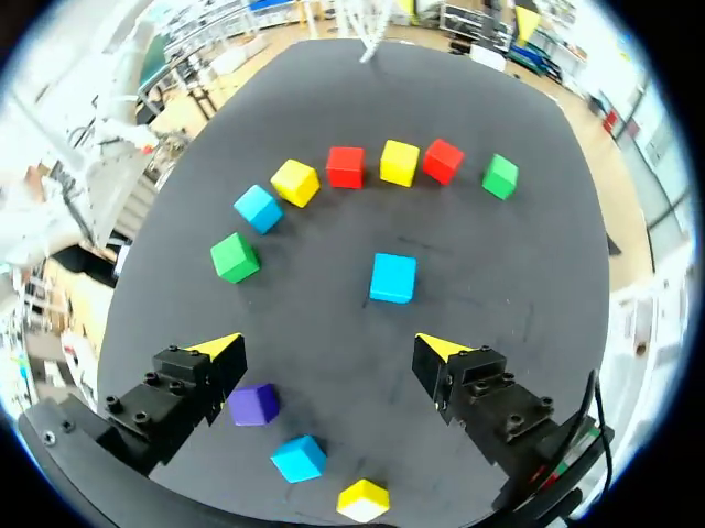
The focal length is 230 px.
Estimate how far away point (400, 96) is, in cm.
27.1
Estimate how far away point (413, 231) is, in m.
0.20
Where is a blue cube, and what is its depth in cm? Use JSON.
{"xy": [392, 272], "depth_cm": 16.4}
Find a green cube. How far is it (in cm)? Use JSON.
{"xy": [234, 255], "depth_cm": 18.3}
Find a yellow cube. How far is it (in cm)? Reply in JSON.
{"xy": [294, 180], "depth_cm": 20.0}
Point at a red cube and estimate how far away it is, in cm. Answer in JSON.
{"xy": [444, 158], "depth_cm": 19.3}
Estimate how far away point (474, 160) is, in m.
0.22
